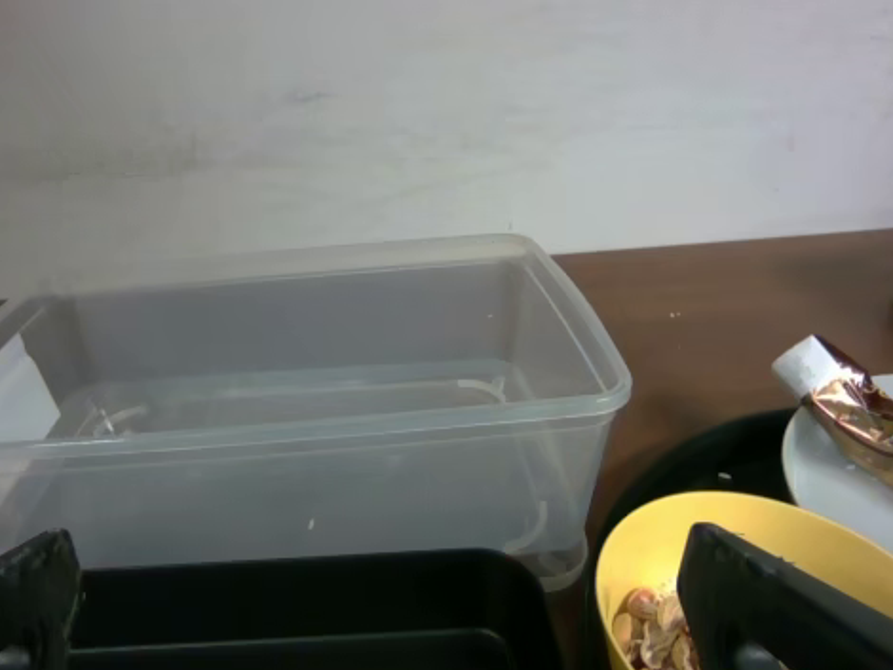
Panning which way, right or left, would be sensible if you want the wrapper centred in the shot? right
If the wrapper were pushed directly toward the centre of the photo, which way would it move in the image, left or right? left
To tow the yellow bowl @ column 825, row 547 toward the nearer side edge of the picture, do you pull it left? no
